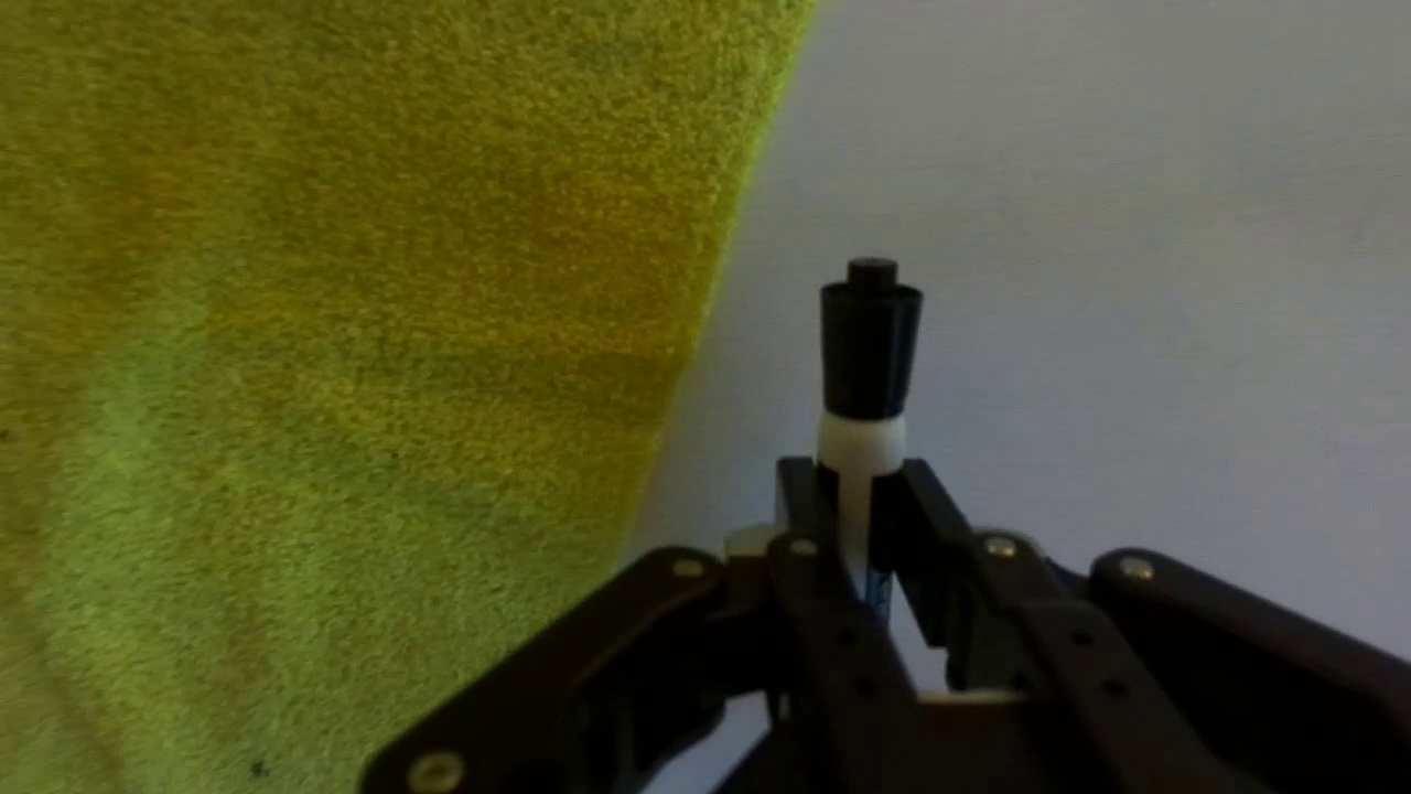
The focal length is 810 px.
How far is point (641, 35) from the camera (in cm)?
17.0
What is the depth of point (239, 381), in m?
0.193
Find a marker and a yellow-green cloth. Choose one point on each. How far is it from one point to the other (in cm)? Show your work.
Marker: at (869, 304), depth ≈ 14.0 cm
Yellow-green cloth: at (369, 205), depth ≈ 18.0 cm
Gap across the image ≈ 10.7 cm
Depth gap = 18.0 - 14.0 = 4.0 cm
Total distance = sqrt(gap across the image^2 + depth gap^2) = sqrt(10.7^2 + 4.0^2) = 11.4 cm
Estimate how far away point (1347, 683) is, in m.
0.095
